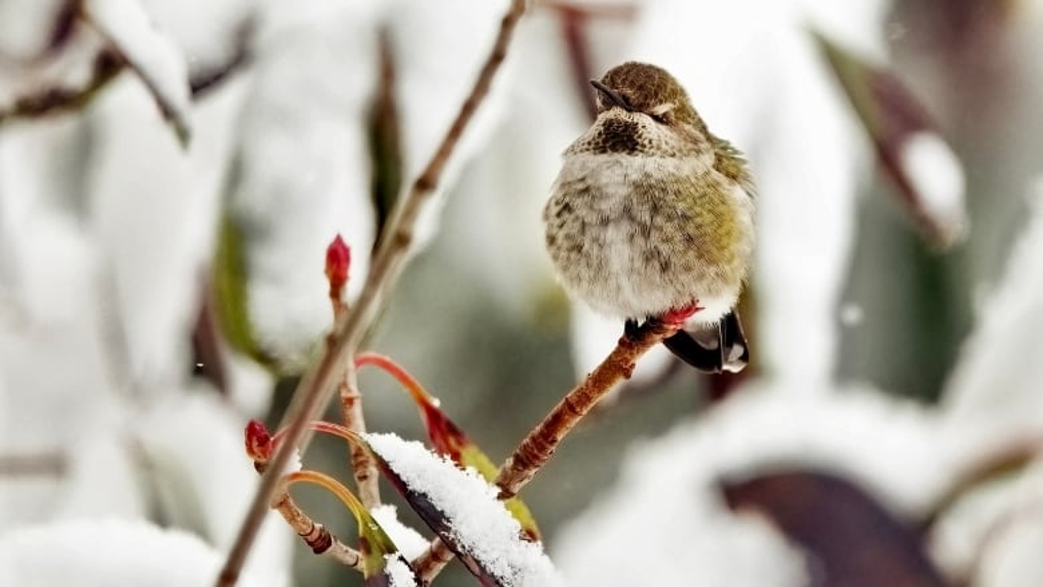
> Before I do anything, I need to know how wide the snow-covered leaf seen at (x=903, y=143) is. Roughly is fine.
0.02 meters.
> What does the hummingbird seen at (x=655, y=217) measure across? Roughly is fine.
0.05 meters.
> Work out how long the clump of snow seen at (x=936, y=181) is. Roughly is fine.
0.04 meters.
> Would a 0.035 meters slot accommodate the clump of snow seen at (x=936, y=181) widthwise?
Yes.
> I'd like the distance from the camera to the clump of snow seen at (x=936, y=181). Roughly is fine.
0.50 meters.
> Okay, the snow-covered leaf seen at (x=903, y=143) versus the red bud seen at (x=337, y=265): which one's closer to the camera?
The red bud.
